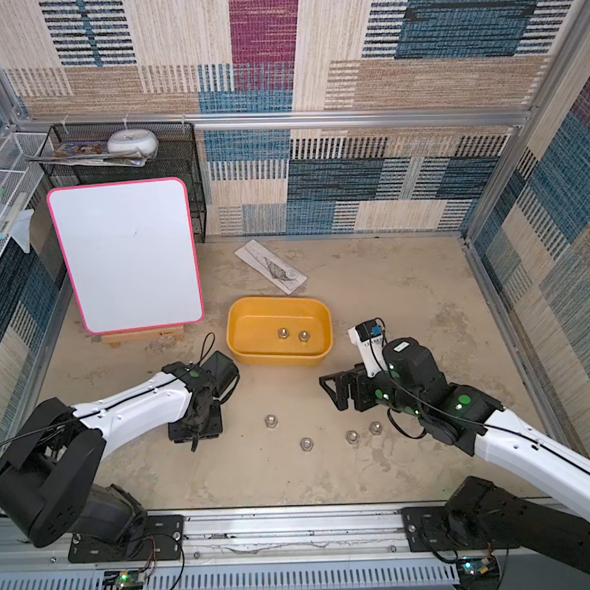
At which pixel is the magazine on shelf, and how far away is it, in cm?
(82, 153), 93.1 cm
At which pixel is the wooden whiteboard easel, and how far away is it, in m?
(117, 340), 0.991 m
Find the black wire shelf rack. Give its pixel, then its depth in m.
(177, 138), 0.926 m
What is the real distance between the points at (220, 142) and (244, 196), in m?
0.181
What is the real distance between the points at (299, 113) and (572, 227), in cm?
64.0
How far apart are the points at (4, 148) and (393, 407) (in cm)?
93.1
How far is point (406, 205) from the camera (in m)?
1.191
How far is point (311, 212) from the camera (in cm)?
120.5
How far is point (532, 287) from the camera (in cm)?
100.5
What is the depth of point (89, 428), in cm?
46.4
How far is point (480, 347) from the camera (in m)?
0.998
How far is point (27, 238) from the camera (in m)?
0.805
